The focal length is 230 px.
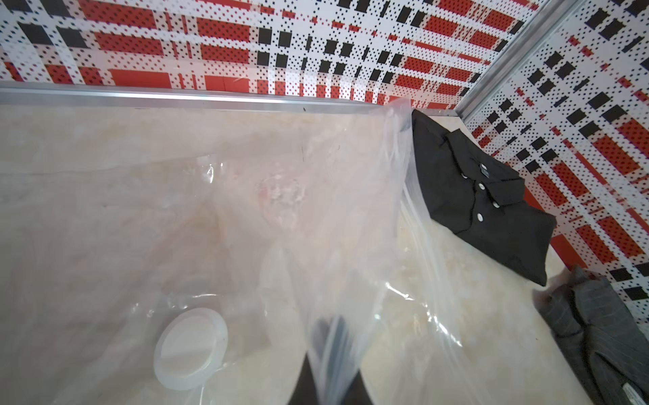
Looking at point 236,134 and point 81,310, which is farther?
point 236,134

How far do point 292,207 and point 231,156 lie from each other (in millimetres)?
103

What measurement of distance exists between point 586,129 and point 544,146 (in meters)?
0.06

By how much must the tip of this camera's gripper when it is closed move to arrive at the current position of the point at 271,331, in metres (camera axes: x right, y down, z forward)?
(-0.053, 0.067, 0.122)

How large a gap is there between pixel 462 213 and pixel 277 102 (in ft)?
1.12

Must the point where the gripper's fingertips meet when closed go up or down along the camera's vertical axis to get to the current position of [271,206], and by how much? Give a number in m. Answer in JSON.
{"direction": "up", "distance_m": 0.043}

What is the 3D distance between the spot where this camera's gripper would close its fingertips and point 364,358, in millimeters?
172

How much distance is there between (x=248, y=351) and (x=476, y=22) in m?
0.59

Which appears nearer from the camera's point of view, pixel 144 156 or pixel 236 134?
pixel 144 156

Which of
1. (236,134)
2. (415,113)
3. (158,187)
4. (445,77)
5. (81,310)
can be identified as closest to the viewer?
(81,310)

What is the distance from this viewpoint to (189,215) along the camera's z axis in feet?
0.80

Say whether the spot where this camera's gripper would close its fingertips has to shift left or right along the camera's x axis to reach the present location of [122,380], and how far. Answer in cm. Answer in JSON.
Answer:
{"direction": "left", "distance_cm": 15.6}

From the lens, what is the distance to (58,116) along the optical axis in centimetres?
25.4

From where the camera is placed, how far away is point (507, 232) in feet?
1.18

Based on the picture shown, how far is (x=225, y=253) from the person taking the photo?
0.24 meters

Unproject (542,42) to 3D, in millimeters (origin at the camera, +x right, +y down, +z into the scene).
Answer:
(429, -296, 451)

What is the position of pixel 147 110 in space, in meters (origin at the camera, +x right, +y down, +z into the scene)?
(-0.232, -0.109, 0.292)

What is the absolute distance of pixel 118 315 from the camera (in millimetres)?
190

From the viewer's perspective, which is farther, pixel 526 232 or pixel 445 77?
pixel 445 77

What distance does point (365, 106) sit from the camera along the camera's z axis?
0.46 metres

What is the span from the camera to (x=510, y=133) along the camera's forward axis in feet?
1.71

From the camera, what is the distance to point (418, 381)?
0.772ft

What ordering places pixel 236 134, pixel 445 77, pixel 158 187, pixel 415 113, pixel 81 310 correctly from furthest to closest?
pixel 445 77
pixel 415 113
pixel 236 134
pixel 158 187
pixel 81 310

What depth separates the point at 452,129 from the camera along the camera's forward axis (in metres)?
0.51

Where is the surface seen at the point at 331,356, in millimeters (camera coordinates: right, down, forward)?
(1, 47, 73)

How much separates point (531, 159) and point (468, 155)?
190 mm

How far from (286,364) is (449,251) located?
0.26 metres
